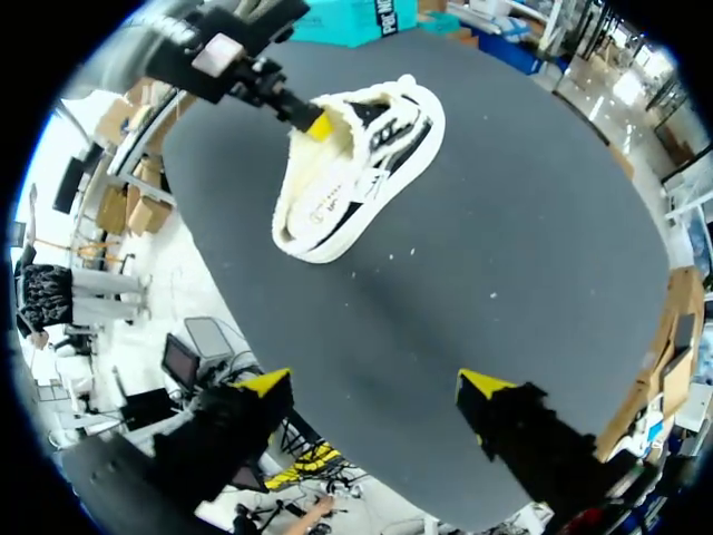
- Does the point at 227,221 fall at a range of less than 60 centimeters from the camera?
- Yep
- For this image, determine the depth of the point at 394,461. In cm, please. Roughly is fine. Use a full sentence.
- Seen from the camera, the point at 394,461 lies at a depth of 21 centimeters.
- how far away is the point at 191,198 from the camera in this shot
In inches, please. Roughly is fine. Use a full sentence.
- Looking through the camera, the point at 191,198 is about 12 inches away.
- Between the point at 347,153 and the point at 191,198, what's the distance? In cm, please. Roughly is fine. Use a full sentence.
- Between the point at 347,153 and the point at 191,198, the distance is 31 centimeters.
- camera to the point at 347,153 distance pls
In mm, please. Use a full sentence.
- From where the picture was taken, the point at 347,153 is about 199 millimeters away.
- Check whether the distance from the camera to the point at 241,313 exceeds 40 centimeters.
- Nope
